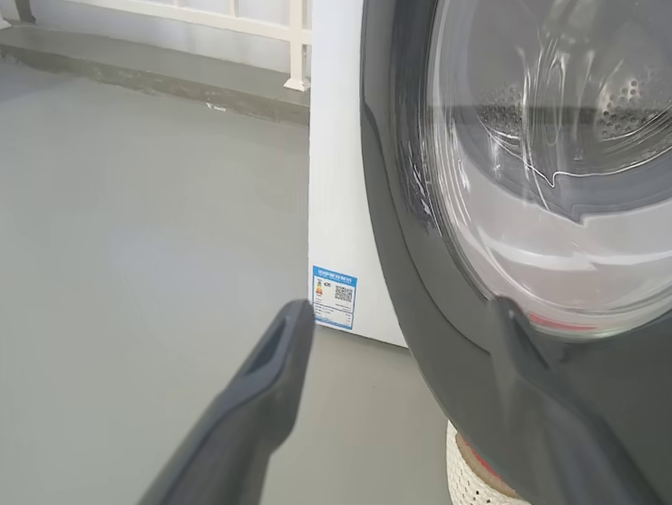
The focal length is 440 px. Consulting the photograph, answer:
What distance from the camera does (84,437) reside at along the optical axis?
59.6 cm

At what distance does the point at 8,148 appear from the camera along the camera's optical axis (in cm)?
124.7

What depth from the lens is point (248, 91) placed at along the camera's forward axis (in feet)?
4.86

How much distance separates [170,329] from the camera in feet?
2.47

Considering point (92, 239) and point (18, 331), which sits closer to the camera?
point (18, 331)

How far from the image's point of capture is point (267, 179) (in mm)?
1189

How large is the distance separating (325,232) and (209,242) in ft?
1.33

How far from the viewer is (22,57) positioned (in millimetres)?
1744

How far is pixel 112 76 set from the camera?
163.0cm

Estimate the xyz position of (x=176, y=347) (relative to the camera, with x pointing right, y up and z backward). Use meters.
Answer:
(-0.244, -0.150, -0.723)

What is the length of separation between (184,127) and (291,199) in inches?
20.75

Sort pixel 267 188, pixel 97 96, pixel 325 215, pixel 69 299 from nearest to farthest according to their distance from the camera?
pixel 325 215
pixel 69 299
pixel 267 188
pixel 97 96

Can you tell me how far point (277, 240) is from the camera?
3.162 ft

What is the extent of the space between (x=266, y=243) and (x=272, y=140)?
53.9cm

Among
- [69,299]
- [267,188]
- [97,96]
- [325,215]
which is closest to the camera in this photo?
[325,215]

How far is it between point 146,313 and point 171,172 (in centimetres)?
51.8

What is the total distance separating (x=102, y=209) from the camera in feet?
3.38

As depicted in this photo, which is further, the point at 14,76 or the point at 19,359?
the point at 14,76

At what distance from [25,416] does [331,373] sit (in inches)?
16.04

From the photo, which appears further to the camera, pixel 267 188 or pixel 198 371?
pixel 267 188

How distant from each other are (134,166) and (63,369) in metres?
0.66

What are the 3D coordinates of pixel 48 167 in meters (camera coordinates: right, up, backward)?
(-0.694, 0.206, -1.177)

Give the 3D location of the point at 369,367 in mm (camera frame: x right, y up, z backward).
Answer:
(57, -185, -698)
